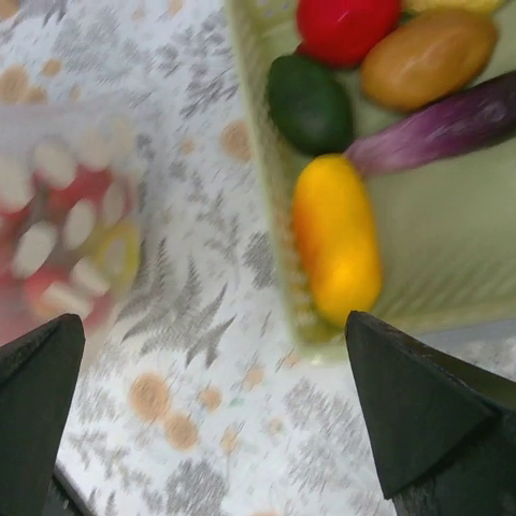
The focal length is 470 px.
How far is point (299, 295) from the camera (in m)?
0.306
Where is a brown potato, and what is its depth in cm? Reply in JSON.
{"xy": [431, 56], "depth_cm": 29.4}
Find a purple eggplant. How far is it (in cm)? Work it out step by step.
Pixel: (495, 110)
Edge pixels: (446, 97), (469, 151)
Apparent span = √((469 − 446)² + (151 − 97)²) = 59 px
Actual span ≈ 4.0 cm
Depth = focal length × actual span / apparent span = 470 × 4.0 / 59 = 31.9 cm
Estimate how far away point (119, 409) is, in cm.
41.7
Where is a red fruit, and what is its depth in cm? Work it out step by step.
Pixel: (343, 26)
Edge pixels: (300, 34), (386, 34)
Apparent span = 386 − 300 = 86 px
Actual span ≈ 6.0 cm
Depth = focal length × actual span / apparent span = 470 × 6.0 / 86 = 32.8 cm
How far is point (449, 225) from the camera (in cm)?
33.6
